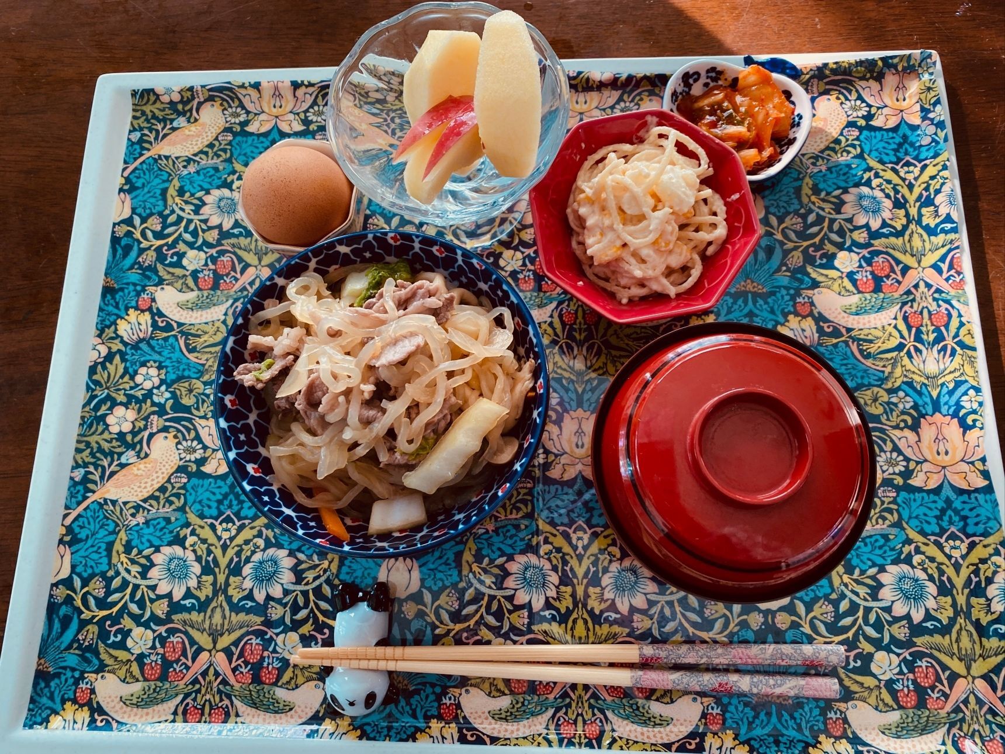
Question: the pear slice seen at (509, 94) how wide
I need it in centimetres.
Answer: approx. 2.4 centimetres

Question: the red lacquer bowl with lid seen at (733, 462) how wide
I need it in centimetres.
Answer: approx. 10.2 centimetres

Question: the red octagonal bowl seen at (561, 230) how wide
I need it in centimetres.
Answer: approx. 9.6 centimetres

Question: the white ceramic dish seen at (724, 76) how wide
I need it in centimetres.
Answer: approx. 6.9 centimetres

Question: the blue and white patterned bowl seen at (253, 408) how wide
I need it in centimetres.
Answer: approx. 13.3 centimetres

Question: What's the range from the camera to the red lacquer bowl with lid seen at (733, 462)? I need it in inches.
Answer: approx. 10.4 inches

